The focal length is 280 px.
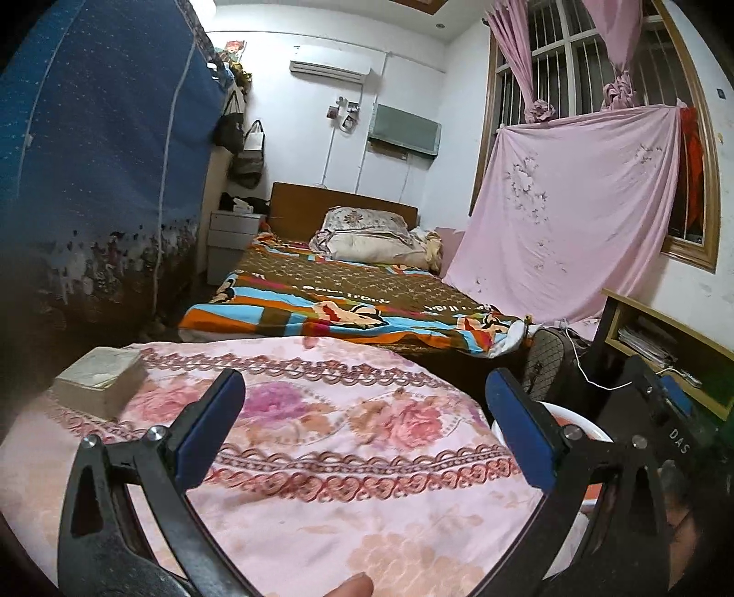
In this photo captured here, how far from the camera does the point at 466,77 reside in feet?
6.52

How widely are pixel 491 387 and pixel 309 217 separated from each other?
2522mm

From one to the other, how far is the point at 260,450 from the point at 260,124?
277.1 cm

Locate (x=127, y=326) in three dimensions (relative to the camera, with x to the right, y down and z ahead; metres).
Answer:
(-0.907, 0.129, 0.805)

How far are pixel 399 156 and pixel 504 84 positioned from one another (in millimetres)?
1300

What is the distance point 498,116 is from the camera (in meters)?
1.67

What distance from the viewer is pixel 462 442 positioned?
0.27 metres

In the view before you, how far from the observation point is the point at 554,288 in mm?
1157

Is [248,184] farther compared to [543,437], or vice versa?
[248,184]

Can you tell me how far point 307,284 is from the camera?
1.27 meters

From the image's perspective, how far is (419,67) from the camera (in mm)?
2313

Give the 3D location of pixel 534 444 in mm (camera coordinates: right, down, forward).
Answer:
(52, 46, 64)

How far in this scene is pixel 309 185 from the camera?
7.980 ft

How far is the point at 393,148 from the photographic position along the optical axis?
254.4 cm

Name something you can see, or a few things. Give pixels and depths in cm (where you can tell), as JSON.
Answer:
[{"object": "bin", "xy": [575, 418], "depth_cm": 39.3}, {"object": "flat pale box", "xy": [99, 379]}]

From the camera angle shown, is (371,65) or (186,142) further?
(371,65)

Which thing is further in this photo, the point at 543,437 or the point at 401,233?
the point at 401,233

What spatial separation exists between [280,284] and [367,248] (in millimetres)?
1124
